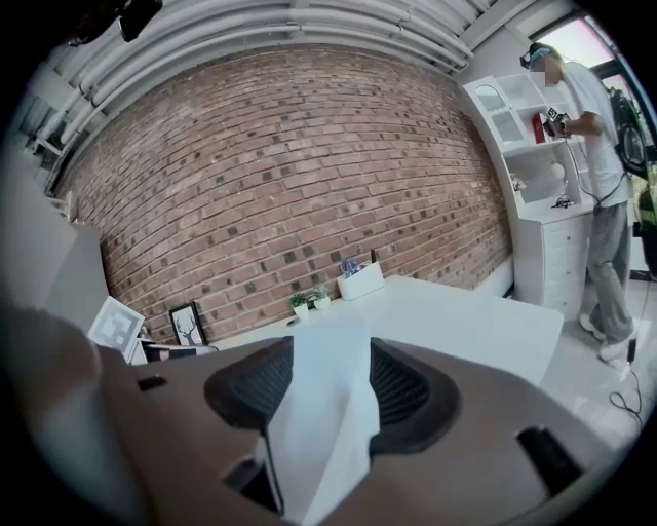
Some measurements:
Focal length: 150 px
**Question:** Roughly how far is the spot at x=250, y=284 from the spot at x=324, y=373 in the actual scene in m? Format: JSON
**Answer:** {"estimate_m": 0.470}

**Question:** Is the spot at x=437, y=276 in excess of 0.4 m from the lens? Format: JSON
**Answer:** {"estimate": true}

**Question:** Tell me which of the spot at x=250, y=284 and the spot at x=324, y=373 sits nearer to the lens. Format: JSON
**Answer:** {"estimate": "spot at x=324, y=373"}

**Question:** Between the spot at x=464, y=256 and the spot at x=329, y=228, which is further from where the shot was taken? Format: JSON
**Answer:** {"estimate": "spot at x=464, y=256"}

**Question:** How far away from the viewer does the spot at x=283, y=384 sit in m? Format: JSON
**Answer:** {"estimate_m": 0.083}

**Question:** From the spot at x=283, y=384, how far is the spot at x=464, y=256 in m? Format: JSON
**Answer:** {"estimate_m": 1.215}

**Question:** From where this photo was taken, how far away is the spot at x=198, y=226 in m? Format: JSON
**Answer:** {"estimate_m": 0.521}

